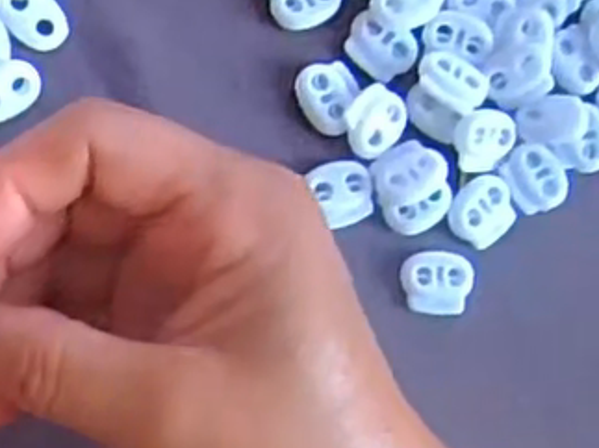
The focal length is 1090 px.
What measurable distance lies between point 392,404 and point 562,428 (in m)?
0.131

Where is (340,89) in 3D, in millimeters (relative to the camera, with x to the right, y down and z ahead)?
(12, -41, 338)

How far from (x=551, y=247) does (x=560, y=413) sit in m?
0.054

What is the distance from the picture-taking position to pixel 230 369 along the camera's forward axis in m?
0.220

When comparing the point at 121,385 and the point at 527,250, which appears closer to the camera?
the point at 121,385

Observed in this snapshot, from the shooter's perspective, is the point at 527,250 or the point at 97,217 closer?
the point at 97,217

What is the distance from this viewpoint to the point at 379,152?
0.337 meters

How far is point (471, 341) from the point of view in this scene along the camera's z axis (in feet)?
1.138

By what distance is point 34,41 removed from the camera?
0.321 metres

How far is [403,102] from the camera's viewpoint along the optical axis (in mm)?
344

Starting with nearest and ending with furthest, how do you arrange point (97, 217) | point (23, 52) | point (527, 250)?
point (97, 217)
point (23, 52)
point (527, 250)

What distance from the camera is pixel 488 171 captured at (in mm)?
348

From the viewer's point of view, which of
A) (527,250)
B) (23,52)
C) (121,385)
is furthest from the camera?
(527,250)

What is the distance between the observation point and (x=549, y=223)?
35.3 cm

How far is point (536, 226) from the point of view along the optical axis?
0.352m

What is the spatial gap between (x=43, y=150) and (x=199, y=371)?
55 millimetres

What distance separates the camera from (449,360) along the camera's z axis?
0.342 m

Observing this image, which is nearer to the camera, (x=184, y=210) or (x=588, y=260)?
(x=184, y=210)

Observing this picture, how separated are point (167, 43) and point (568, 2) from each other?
0.424 ft

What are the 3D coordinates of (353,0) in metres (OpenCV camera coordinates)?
(0.016, -0.069, 0.346)

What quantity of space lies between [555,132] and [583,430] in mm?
96

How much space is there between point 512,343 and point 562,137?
67mm

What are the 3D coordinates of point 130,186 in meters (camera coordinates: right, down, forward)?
(-0.035, -0.008, 0.224)
